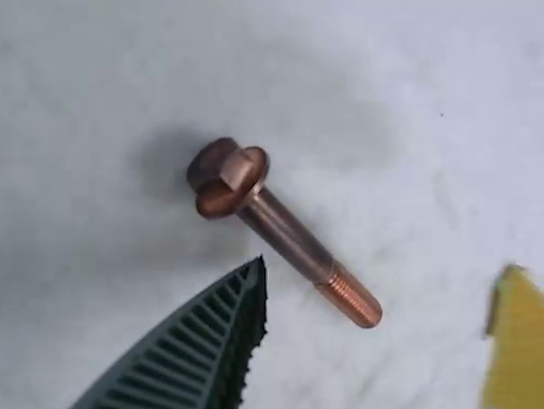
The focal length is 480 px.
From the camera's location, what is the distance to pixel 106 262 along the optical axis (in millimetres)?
123

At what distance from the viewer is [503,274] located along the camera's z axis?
0.20 meters

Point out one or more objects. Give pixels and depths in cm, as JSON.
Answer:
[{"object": "copper bolt", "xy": [278, 230], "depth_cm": 13.0}]

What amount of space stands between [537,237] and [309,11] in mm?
148

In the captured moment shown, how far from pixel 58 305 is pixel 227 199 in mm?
47

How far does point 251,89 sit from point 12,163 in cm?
6.1

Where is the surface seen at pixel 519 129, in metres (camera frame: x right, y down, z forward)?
(0.102, -0.031, 0.194)

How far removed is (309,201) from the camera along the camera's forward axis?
0.15 meters

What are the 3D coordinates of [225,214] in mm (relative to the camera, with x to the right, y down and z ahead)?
(-12, 3, 125)

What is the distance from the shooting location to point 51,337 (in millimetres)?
120

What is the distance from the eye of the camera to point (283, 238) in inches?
5.19

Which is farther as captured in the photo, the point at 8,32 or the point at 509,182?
the point at 509,182

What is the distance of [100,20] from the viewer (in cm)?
11.3

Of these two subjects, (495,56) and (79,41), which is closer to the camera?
(79,41)

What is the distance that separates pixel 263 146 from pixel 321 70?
3.0 cm

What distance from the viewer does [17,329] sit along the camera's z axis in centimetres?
11.7

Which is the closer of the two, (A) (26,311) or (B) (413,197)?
(A) (26,311)

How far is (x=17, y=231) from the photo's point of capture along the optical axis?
4.44 inches
